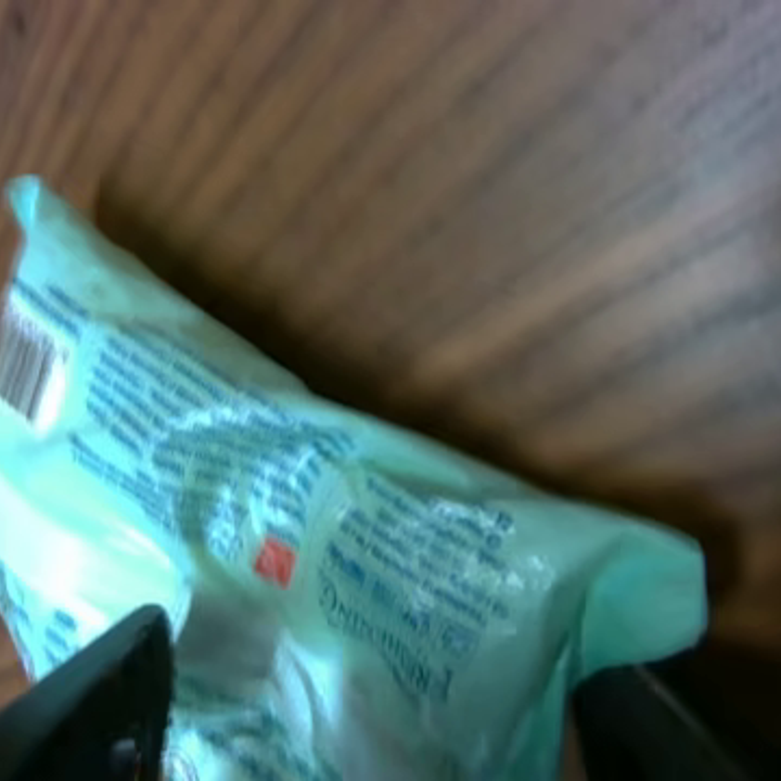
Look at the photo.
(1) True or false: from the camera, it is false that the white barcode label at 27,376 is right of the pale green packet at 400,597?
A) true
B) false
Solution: A) true
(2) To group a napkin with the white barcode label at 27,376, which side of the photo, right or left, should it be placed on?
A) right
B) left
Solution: B) left
